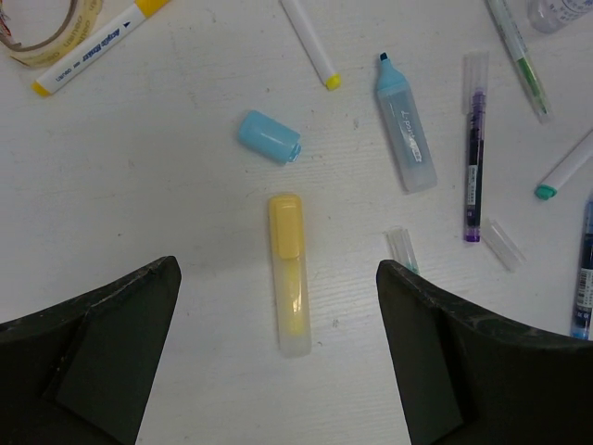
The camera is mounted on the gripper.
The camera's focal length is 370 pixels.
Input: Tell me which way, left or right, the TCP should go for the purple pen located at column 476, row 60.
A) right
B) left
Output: A)
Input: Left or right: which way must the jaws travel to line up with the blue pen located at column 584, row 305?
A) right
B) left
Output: A)
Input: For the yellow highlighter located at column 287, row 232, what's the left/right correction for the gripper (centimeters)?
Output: 0.4 cm right
